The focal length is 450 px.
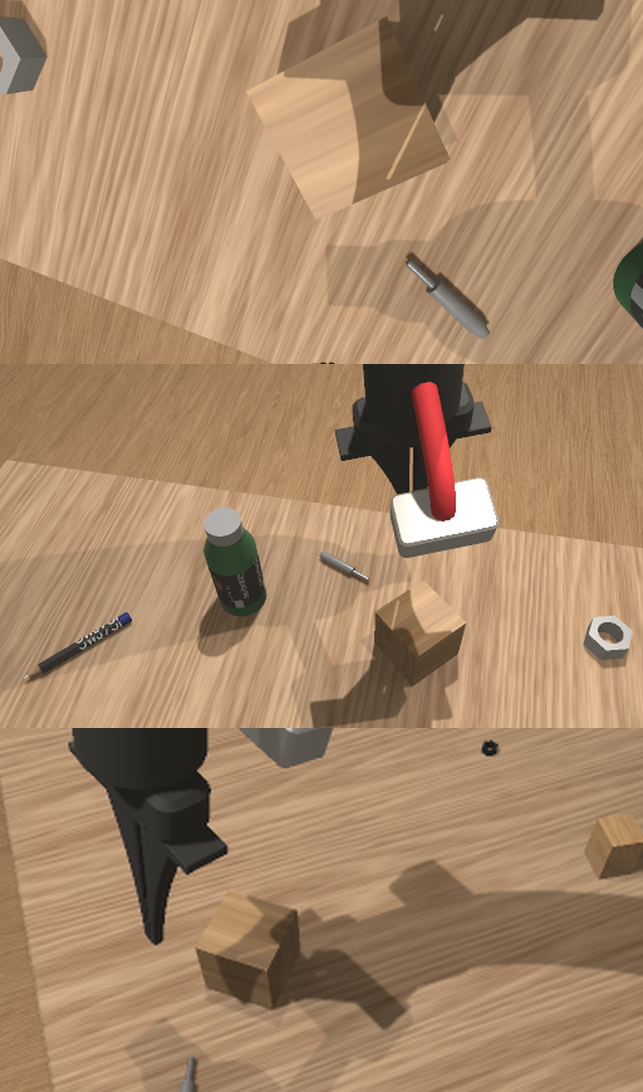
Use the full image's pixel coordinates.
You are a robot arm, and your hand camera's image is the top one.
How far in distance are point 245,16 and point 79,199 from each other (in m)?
0.127

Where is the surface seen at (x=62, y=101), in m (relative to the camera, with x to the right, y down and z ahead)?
(-0.124, -0.038, 0.213)

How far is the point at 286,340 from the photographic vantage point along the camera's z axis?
0.243m

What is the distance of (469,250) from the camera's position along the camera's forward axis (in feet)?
0.709

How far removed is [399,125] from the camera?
0.149 metres

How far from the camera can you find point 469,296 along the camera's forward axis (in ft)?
0.733

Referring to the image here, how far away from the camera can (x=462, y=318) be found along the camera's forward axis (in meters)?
0.218

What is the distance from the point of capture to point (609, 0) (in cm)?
17.7

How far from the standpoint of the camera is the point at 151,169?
220 millimetres

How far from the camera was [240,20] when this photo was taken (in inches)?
7.61

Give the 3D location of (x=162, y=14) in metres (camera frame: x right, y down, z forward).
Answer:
(-0.070, -0.073, 0.196)

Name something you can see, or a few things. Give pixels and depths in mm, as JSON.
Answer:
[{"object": "plug", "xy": [450, 302], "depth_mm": 216}, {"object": "block", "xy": [350, 120], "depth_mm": 150}]
